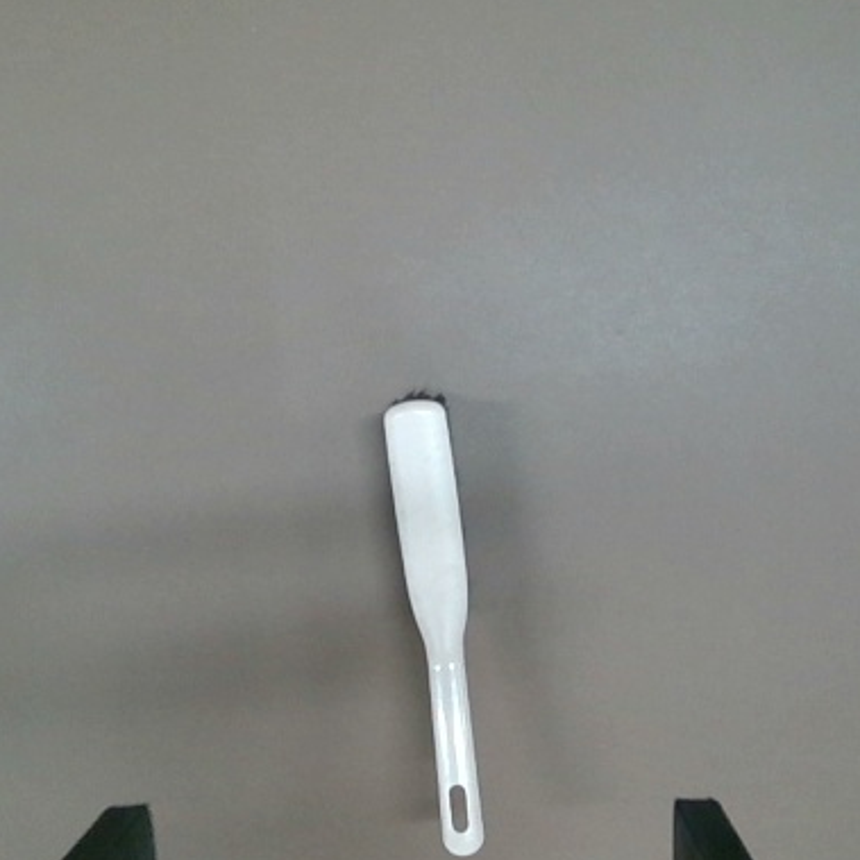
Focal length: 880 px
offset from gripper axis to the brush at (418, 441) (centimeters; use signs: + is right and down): (-2, -5)
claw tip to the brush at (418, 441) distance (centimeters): 37
